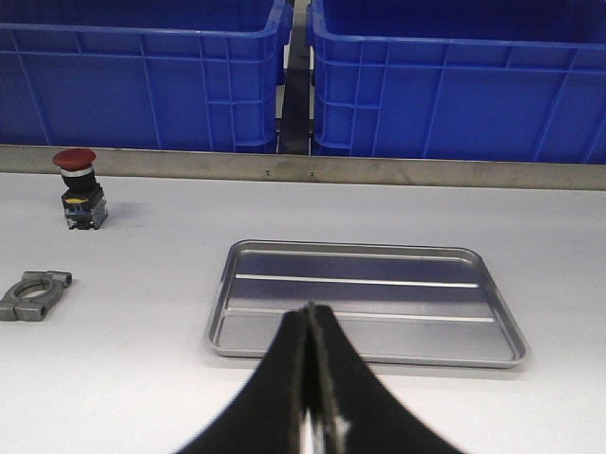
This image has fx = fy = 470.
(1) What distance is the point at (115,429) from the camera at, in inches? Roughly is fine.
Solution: 11
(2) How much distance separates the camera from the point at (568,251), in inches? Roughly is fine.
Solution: 19
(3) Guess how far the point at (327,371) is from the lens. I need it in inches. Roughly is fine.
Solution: 3
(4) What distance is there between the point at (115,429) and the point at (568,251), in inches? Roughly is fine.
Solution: 17
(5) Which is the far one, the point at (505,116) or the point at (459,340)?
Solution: point at (505,116)
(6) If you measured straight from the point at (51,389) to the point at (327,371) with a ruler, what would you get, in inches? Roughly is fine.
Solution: 12
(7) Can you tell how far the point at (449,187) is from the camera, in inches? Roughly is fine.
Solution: 23
